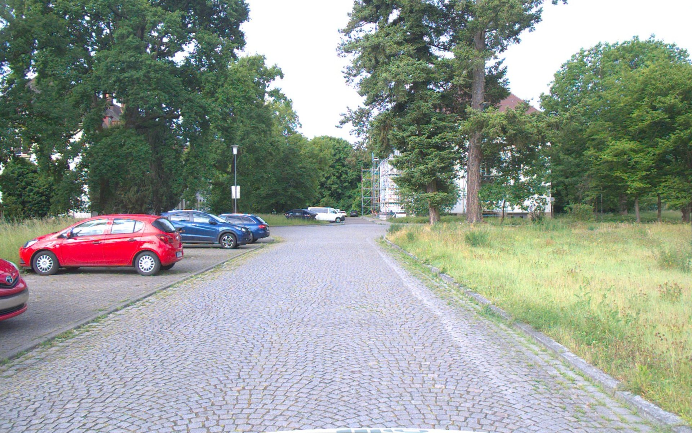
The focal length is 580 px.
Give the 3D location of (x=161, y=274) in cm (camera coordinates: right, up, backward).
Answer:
(-485, -149, -1485)

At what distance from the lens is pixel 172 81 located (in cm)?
4318

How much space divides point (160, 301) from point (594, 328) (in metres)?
7.27

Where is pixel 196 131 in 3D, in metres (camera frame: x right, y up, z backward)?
(-12.08, 6.00, -45.25)

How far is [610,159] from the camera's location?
46.7m

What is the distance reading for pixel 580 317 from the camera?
6.86 meters

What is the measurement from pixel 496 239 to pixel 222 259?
33.7ft

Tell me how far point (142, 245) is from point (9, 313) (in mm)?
6827

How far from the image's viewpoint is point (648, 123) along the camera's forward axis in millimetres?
39154

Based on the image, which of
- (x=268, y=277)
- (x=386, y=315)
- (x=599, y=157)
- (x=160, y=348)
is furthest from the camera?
(x=599, y=157)

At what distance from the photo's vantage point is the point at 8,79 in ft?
128

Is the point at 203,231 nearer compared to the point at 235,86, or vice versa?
the point at 203,231

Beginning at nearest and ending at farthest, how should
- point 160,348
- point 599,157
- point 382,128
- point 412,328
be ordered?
1. point 160,348
2. point 412,328
3. point 382,128
4. point 599,157

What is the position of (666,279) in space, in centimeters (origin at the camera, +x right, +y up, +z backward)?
(587, -117, -1083)

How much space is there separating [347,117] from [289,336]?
117 feet

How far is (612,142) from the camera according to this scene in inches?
1567

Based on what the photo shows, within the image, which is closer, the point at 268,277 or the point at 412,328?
the point at 412,328

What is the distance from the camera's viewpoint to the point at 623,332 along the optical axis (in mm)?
6083

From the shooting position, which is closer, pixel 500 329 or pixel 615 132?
pixel 500 329

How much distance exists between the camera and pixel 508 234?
78.4ft

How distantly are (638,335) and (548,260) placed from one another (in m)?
9.11

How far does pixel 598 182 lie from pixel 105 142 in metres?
36.0

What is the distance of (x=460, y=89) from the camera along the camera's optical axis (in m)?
40.4
